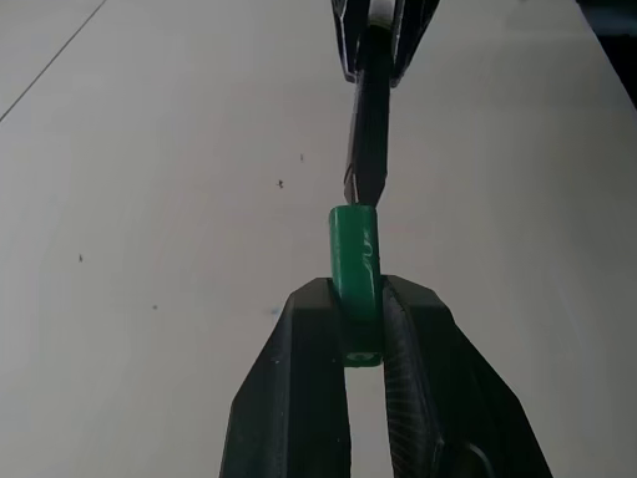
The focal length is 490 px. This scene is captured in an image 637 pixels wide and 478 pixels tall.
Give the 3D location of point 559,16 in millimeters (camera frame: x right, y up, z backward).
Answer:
(161, 150, -333)

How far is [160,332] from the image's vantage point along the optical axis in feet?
0.60

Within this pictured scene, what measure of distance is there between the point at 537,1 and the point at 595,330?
26.7 cm

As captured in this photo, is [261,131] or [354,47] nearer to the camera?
[354,47]

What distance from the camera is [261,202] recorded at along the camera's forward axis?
0.738 ft

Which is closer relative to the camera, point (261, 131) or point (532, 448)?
point (532, 448)

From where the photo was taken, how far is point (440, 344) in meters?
0.07

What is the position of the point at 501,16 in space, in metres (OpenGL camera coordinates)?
(0.123, 0.150, -0.334)

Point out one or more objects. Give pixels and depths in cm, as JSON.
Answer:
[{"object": "small green cap", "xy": [353, 280], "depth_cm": 9.8}]

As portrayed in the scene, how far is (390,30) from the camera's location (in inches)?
5.45

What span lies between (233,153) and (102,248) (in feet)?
0.26

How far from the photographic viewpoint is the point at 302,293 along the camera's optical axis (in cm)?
8.9

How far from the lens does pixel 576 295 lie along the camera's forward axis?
0.19 m

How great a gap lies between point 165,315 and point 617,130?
0.778 feet

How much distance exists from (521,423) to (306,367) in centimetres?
3.0

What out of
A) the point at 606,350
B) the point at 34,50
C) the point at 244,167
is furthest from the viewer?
the point at 34,50

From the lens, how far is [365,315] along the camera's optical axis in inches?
3.73

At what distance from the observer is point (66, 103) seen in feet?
0.94
